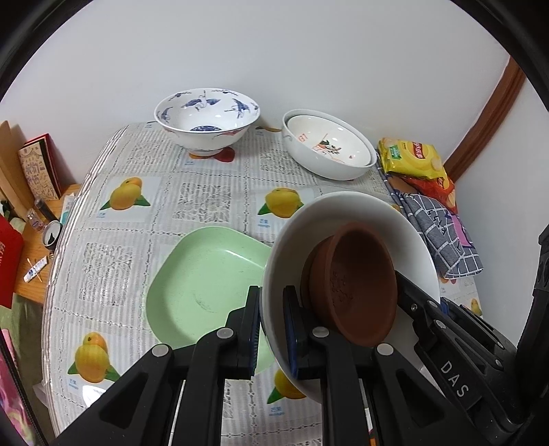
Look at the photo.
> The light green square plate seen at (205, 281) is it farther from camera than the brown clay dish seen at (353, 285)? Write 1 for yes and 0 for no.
1
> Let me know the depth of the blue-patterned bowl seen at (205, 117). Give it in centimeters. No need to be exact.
36
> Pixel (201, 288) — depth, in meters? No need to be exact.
0.22
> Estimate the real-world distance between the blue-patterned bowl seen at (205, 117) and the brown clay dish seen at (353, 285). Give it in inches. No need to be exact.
16
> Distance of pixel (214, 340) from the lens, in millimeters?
72
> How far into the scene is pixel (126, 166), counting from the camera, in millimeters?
294
